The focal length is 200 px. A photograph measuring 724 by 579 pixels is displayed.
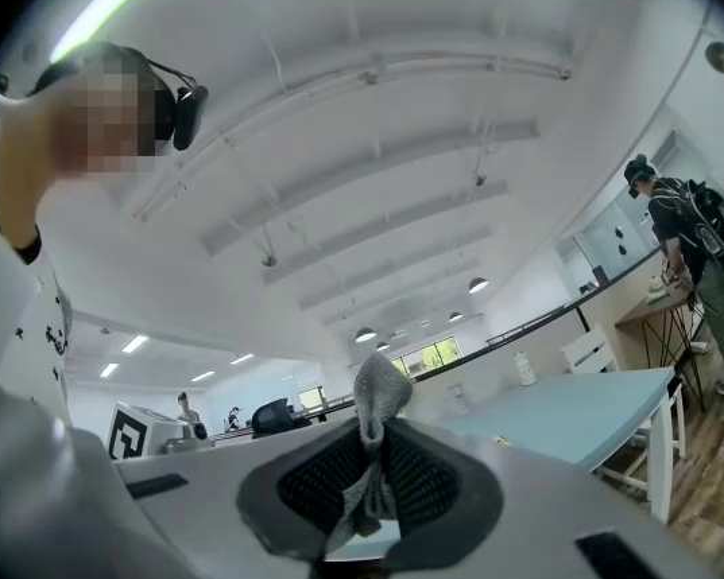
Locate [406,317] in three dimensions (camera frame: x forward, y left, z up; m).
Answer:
(6.562, -1.473, -0.910)

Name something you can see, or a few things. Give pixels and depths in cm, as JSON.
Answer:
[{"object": "grey cloth", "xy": [379, 388], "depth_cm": 9.6}]

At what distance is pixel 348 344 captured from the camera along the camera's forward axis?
693.2cm

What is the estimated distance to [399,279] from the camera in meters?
5.74

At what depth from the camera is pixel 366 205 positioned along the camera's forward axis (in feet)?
11.12

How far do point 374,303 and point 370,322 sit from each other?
0.86 meters

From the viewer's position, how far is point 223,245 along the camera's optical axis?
2.68m

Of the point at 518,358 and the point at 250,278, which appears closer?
the point at 518,358

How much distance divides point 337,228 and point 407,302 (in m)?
3.88

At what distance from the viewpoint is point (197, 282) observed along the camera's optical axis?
2.57 metres

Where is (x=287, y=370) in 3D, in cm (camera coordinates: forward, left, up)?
(507.6, 203.5, -215.8)

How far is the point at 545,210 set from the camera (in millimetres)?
3077

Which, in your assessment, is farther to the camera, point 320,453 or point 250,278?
point 250,278

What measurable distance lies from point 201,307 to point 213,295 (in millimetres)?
338

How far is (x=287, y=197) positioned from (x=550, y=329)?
10.355 ft

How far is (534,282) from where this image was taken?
3.93 m

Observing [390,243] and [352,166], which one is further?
[390,243]

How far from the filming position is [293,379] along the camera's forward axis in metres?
4.89
